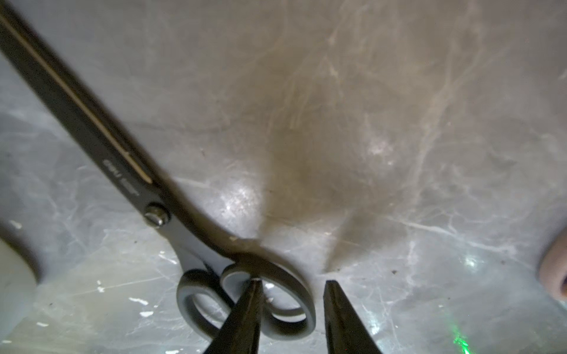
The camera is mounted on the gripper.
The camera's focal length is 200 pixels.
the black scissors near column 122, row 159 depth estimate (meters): 0.072
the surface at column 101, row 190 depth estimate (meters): 0.085
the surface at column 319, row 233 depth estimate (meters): 0.094
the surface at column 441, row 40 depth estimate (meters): 0.056
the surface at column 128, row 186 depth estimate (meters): 0.077
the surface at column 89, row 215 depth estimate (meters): 0.092
